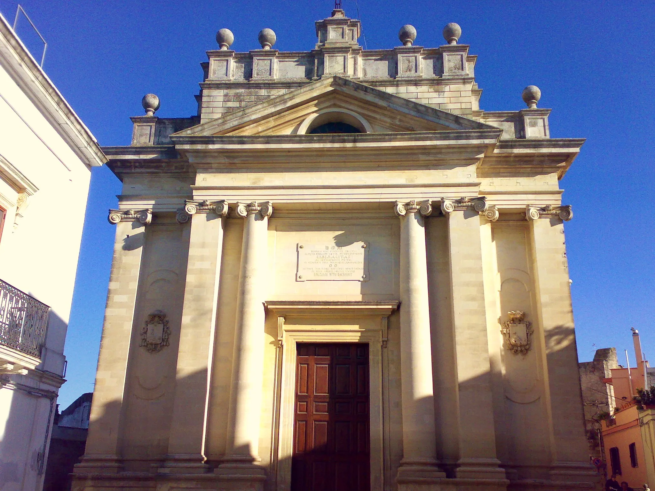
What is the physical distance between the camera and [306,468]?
44.2ft

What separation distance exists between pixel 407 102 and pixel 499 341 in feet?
18.8

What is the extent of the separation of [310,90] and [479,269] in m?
5.68

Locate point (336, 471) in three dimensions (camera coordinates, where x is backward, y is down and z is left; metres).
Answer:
(-13.42, 4.70, -0.20)

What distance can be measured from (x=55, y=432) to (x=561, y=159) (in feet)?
51.5

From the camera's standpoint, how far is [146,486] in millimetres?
13125

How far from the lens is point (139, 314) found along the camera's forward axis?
1486 cm

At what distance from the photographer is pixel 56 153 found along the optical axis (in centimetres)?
1251

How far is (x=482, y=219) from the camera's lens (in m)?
14.9

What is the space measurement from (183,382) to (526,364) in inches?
289

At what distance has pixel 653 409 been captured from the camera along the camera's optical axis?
2031cm

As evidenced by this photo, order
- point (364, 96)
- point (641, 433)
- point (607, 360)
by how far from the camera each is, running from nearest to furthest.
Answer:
point (364, 96)
point (641, 433)
point (607, 360)

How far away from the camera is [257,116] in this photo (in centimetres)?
1512

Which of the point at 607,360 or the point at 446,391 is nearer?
the point at 446,391

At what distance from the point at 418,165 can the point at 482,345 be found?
429 cm

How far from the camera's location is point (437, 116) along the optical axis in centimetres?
1472

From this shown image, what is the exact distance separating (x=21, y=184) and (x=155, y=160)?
15.4 feet

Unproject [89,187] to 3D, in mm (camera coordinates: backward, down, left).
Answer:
(-13945, -1260, 5148)

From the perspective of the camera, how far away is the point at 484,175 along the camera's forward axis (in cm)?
1524

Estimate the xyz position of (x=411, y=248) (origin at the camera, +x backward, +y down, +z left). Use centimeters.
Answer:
(-1410, 7, -184)

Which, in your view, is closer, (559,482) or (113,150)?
(559,482)

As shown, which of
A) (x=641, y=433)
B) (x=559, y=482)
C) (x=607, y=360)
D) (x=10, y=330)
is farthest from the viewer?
(x=607, y=360)

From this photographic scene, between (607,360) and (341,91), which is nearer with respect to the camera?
(341,91)
